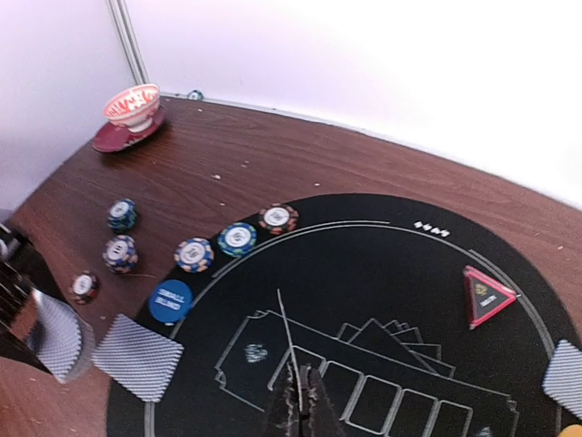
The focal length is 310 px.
1. Determine the distance from the spot at (360, 183) to the spot at (217, 341). In m, please.
0.255 meters.
2. Is the spot at (217, 341) less than 0.57 meters from the camera? (yes/no)
Yes.
3. camera to the spot at (414, 70) distance pls
In m, please.
0.378 meters.
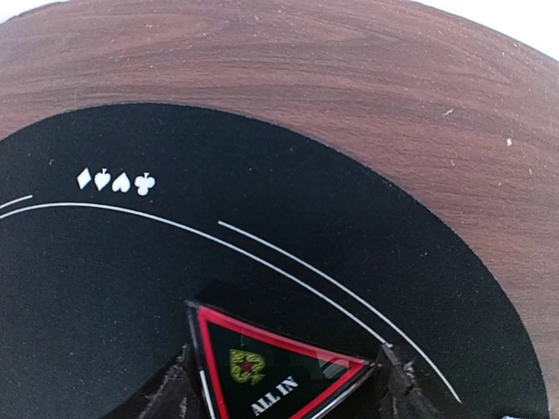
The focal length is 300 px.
4. Determine the distance from the spot at (182, 39) to the spot at (448, 246). In m, please.
0.164 meters.
5. Is the spot at (451, 213) less than 0.08 meters from the camera? (yes/no)
No.
6. camera to the spot at (399, 356) distance pls
In m, please.
0.080 meters.
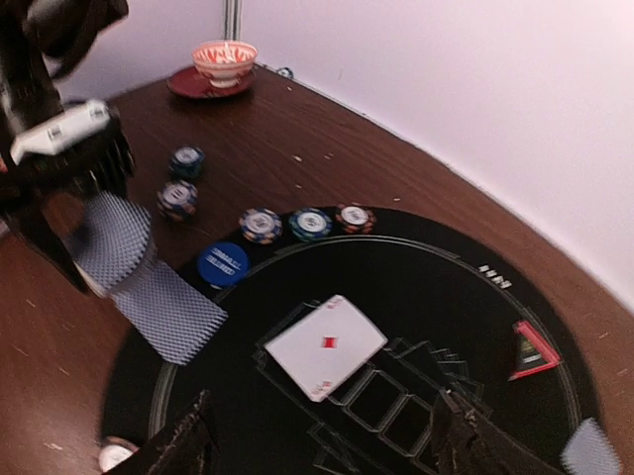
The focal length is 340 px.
7. Determine the distance from the spot at (172, 391) to the spot at (184, 289). In m, please.
0.093 meters.
8. Is the spot at (133, 239) less than 0.35 meters from the camera? (yes/no)
Yes.
9. camera to the spot at (373, 74) distance pls
In m, please.
0.519 meters.
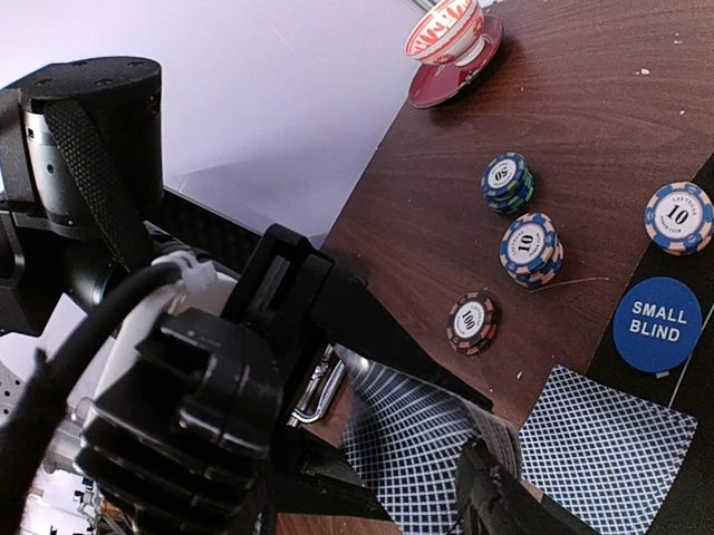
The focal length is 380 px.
10. Determine the distance from the spot at (137, 66) to the spot at (499, 25). In m, please.
0.389 meters.
11. Is the spot at (445, 438) less than 0.04 meters from the camera? (yes/no)
No.
12. camera to the spot at (499, 25) distance pls
In m, please.
0.350 meters.
